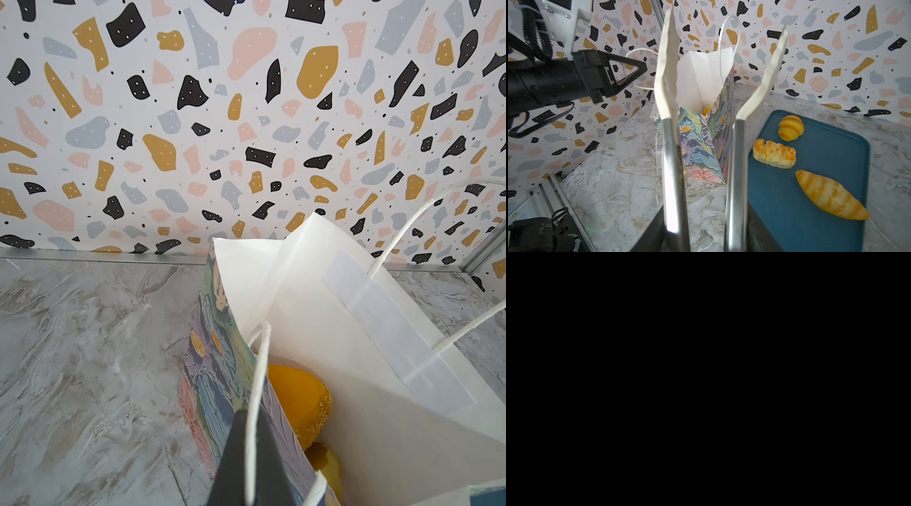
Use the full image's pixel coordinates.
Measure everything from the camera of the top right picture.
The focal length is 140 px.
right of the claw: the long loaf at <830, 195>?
Yes
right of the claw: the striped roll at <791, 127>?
Yes
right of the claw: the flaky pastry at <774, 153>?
Yes
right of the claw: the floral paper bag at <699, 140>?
No
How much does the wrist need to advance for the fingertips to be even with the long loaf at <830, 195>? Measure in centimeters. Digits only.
14
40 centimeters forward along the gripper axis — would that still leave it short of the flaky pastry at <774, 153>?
No
